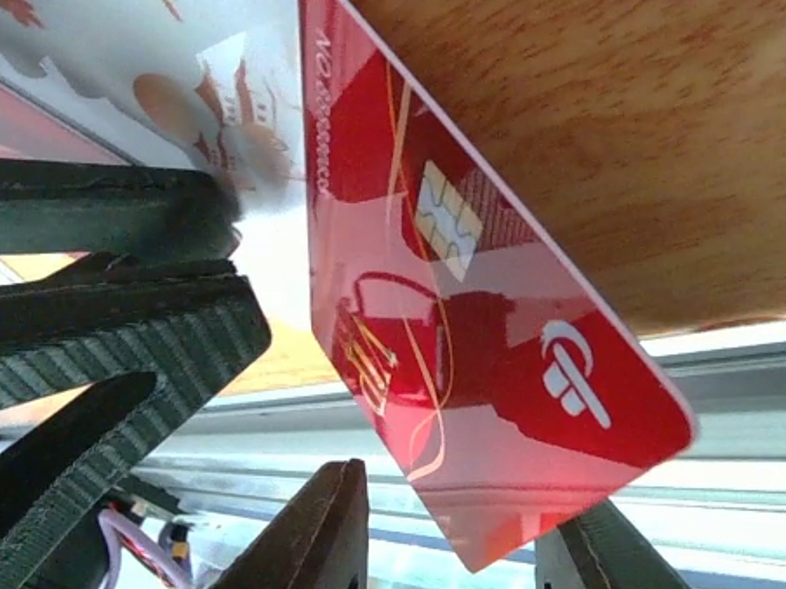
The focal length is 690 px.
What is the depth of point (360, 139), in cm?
7.7
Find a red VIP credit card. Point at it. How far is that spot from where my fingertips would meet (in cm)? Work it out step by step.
Where the fingertips would meet: at (449, 494), depth ≈ 9.5 cm
Red VIP credit card: at (517, 405), depth ≈ 7.6 cm
Ahead = object depth - fingertip depth = 7.6 - 9.5 = -1.9 cm
Right of the fingertips ≈ 0.7 cm
Down from the fingertips ≈ -1.7 cm
Distance = √(ahead² + right² + down²) = √((-1.9)² + 0.7² + (-1.7)²) = 2.6 cm
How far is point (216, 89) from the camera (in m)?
0.084
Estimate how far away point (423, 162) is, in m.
0.071
